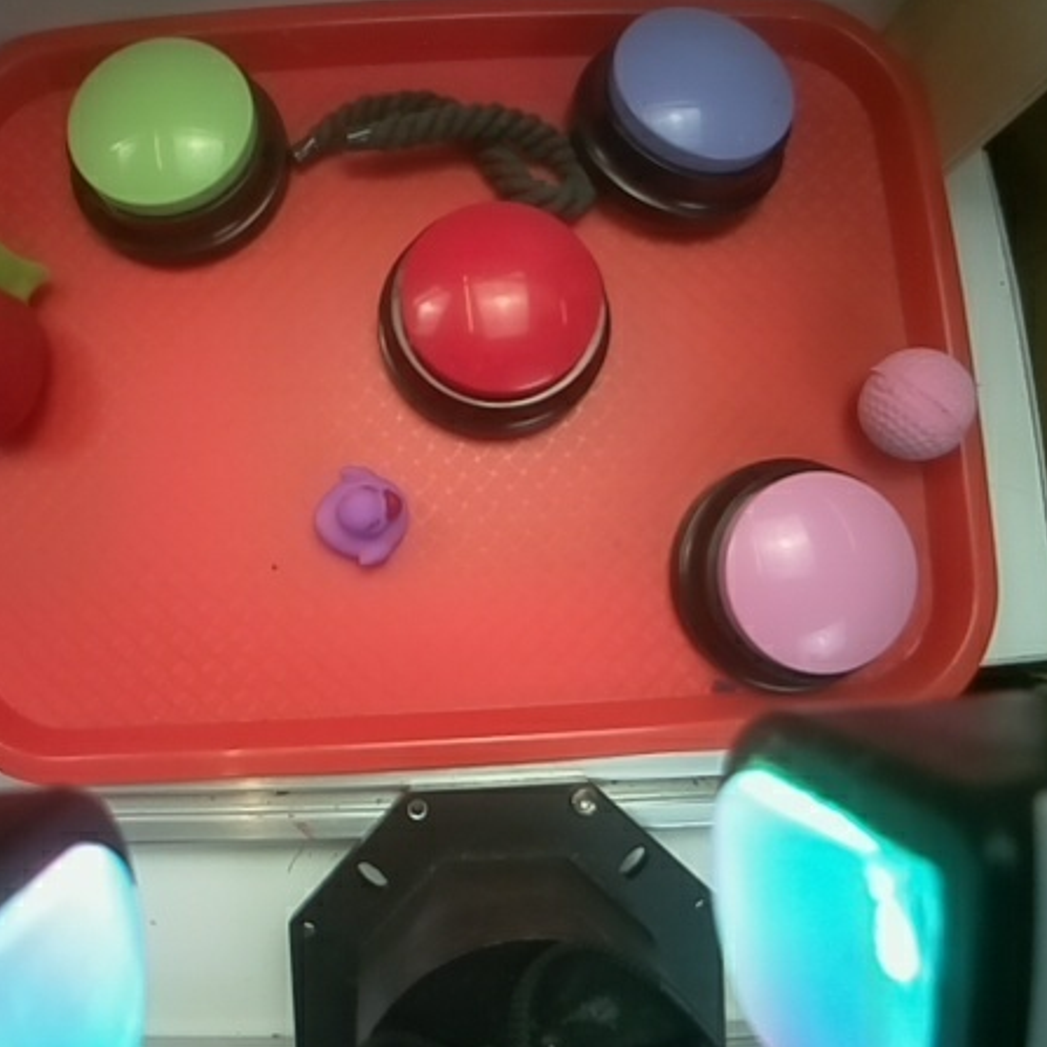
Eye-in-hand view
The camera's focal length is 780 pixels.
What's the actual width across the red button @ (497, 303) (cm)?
7.2 cm
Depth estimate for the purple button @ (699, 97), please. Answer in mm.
264 mm
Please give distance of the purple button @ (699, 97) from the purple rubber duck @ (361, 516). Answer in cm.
19.0 cm
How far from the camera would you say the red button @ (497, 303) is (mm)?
260 mm
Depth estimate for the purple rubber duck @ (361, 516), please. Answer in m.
0.268 m
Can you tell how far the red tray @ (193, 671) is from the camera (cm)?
28.4 cm
